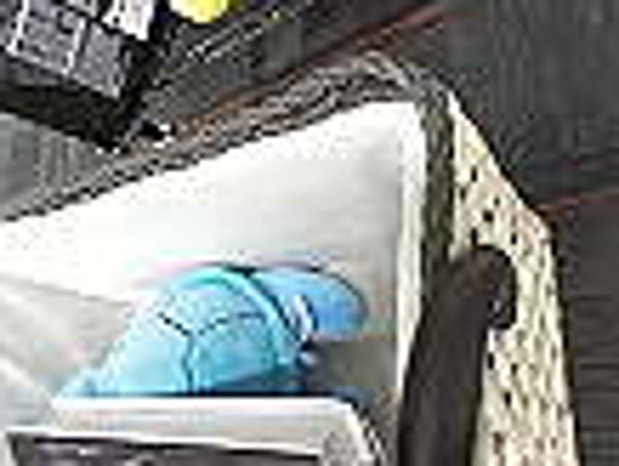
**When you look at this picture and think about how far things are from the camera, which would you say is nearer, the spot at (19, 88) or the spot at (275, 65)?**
The spot at (19, 88).

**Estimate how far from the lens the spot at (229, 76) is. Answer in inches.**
34.1 inches.

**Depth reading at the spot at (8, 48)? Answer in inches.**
20.8 inches.

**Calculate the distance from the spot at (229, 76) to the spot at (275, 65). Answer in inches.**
4.0 inches.

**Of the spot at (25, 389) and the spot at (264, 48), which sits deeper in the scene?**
The spot at (264, 48).

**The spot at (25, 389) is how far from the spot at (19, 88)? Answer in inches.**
13.6 inches.

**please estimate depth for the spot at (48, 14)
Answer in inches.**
21.2 inches.

